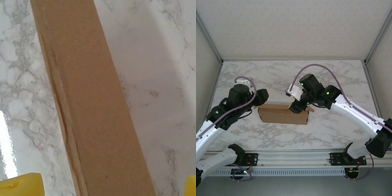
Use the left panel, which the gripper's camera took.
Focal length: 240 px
Operator: can u tell if the box at pixel (95, 111) is left or right of gripper
Answer in JSON.
Robot: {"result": "left"}
Operator: From the tips of the fingers, how far forward along the approach axis is the box at pixel (95, 111)? Use centimeters. Answer in JSON.
Robot: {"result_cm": 6.9}
